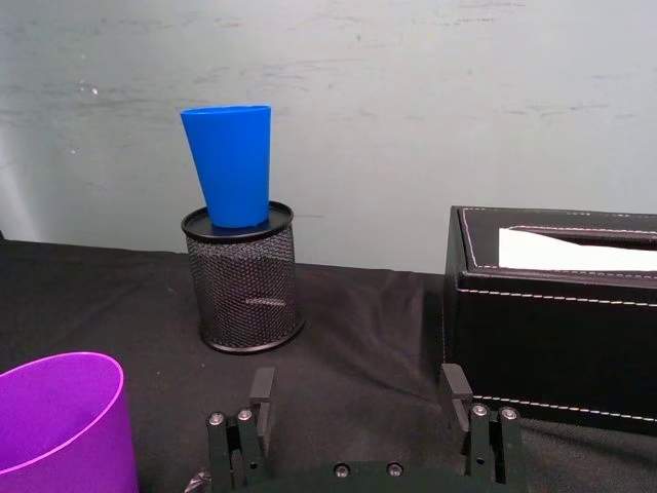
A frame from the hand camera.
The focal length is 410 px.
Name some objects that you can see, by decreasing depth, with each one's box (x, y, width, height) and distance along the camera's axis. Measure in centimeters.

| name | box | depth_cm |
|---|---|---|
| black mesh pen holder | [182, 202, 121, 151] | 28.4 |
| blue cup | [181, 106, 90, 122] | 26.4 |
| black tissue box | [442, 206, 215, 228] | 21.5 |

